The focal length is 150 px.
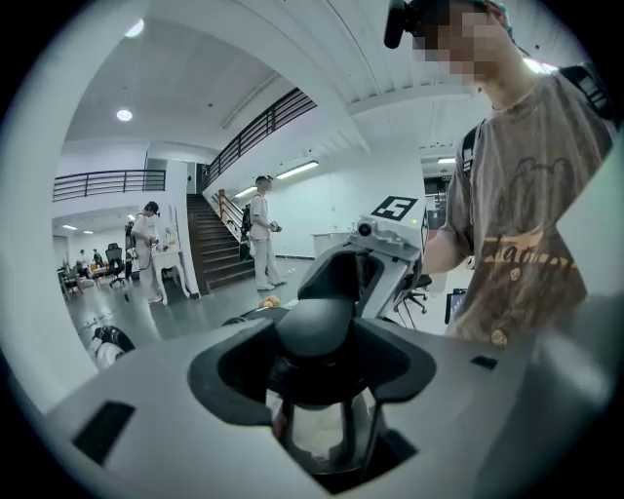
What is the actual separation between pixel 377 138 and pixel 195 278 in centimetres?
406.3

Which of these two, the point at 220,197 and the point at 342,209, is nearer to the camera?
the point at 342,209

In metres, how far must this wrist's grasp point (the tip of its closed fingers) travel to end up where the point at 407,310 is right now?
2.05

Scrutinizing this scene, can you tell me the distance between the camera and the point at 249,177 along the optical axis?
385.1 cm

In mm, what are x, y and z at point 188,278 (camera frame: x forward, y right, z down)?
(1750, -1807, 445)

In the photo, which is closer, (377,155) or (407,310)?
(407,310)

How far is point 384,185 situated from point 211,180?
5660mm

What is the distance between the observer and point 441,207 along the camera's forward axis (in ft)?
12.62

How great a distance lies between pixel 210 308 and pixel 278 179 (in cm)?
376.2

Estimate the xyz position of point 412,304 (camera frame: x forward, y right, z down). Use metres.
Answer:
(1.773, 1.427, 0.808)

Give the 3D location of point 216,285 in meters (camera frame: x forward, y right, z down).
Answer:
(2.220, -1.635, 0.639)

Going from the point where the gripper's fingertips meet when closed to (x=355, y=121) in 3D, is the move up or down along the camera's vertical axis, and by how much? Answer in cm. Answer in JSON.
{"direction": "up", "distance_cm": 196.3}

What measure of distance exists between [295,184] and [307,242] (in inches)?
62.92

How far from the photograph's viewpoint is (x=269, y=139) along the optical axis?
2466 millimetres

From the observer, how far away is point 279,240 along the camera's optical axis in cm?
440.4

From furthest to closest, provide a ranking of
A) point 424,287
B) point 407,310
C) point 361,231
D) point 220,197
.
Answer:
point 220,197 > point 424,287 > point 407,310 > point 361,231

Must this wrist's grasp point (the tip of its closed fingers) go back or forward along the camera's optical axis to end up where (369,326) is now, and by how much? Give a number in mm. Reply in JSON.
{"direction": "back", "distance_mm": 34}

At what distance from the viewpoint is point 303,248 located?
397.9cm

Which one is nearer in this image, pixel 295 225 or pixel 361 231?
pixel 361 231

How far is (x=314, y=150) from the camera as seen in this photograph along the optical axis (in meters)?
2.88

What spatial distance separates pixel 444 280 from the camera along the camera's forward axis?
1.89 metres

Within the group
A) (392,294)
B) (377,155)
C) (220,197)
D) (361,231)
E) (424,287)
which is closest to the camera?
(392,294)

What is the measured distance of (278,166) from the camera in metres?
3.45

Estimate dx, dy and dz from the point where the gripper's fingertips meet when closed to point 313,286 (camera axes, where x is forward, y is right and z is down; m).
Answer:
(0.056, -0.007, -0.009)

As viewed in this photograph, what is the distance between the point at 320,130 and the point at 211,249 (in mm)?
3160

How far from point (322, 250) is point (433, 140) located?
11.347 feet

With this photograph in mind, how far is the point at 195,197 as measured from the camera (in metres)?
4.41
